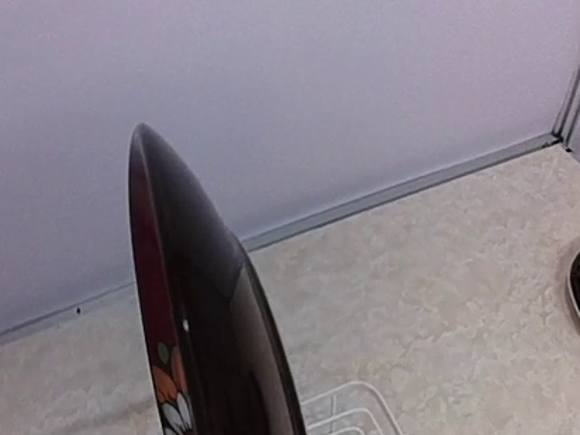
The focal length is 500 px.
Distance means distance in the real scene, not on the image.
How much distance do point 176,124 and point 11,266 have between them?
0.847 feet

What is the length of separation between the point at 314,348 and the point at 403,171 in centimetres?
33.2

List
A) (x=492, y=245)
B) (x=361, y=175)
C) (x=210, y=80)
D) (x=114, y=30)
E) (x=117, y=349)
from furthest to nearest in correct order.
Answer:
(x=361, y=175)
(x=492, y=245)
(x=117, y=349)
(x=210, y=80)
(x=114, y=30)

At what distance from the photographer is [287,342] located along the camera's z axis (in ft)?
1.78

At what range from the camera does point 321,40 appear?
530 mm

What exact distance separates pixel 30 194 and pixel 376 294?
0.41 m

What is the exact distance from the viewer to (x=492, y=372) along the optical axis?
50.6cm

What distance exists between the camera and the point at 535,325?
0.55m

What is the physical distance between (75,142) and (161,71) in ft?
0.37

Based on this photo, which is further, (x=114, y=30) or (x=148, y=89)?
(x=148, y=89)

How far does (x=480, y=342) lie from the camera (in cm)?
53.5

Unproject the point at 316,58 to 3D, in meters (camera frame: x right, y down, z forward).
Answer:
(0.029, -0.180, 0.544)

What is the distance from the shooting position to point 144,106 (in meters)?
0.48

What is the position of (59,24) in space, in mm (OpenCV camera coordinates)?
(-201, -175, 387)

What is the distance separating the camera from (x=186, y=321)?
0.07m

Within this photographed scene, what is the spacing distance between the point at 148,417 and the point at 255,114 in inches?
13.84

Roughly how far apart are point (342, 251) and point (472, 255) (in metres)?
0.17

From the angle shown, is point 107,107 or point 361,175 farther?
point 361,175

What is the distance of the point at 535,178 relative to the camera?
749mm

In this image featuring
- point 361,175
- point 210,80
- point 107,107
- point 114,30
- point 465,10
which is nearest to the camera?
point 114,30

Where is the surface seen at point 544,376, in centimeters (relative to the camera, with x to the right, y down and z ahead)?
(29.2, 17.6, 49.8)

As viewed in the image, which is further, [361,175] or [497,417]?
[361,175]

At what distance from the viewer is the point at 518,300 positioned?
0.58 meters
